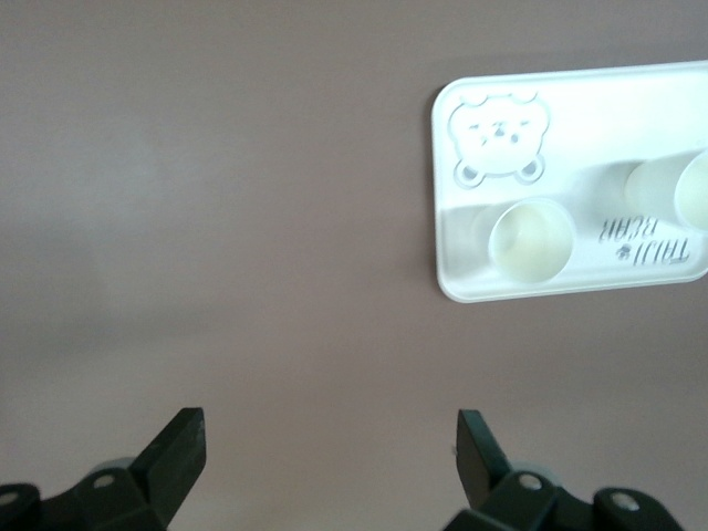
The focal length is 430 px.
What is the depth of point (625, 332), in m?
0.483
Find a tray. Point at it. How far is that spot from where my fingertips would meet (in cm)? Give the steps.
Where the fingertips would meet: pixel (330, 432), depth ≈ 16.4 cm
Tray: pixel (574, 110), depth ≈ 42.5 cm
Forward = object depth - fingertip depth = 42.5 - 16.4 = 26.1 cm
Right of the fingertips ≈ 22.7 cm
Down from the fingertips ≈ -22.3 cm
Total distance = √(forward² + right² + down²) = √(26.1² + 22.7² + (-22.3)²) = 41.2 cm
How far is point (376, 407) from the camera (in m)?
0.485
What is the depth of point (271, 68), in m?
0.403
